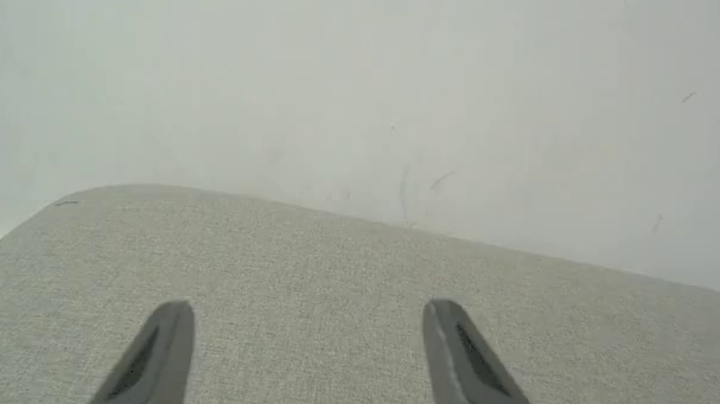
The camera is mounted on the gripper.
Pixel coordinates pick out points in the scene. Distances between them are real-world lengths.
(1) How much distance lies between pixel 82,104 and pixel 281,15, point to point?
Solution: Approximately 24.1cm.
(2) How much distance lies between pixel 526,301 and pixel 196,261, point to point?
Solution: Approximately 21.4cm.
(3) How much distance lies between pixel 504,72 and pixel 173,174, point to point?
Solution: Approximately 36.5cm.
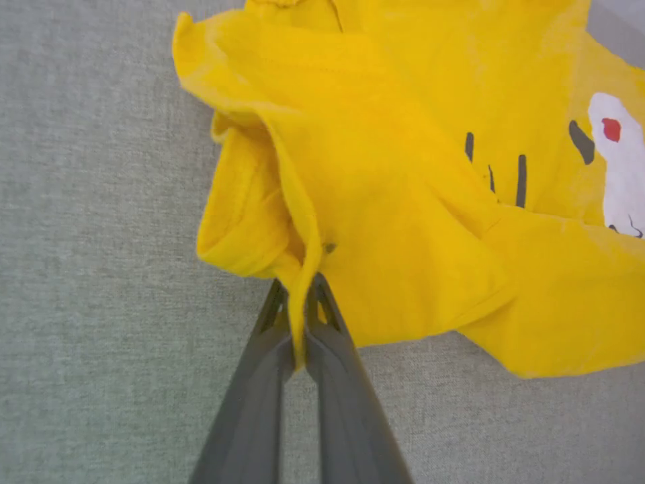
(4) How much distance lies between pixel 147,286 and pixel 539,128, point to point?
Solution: Approximately 21.2cm.
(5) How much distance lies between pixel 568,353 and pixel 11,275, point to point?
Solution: Approximately 24.6cm.
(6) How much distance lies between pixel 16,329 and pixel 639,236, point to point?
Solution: Approximately 33.3cm.
